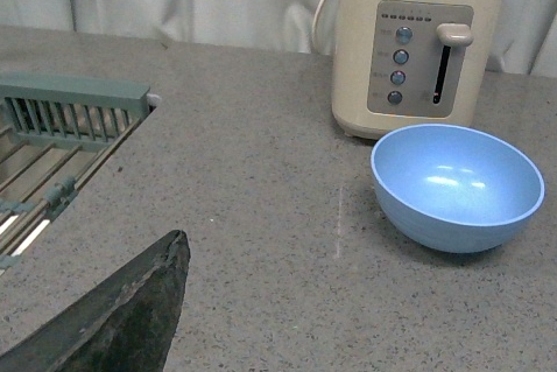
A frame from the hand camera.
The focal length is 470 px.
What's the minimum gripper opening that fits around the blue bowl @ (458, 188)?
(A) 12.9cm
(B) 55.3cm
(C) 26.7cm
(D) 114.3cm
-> (A)
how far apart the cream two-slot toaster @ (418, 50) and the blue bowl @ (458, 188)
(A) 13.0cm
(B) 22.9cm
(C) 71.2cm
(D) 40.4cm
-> (A)
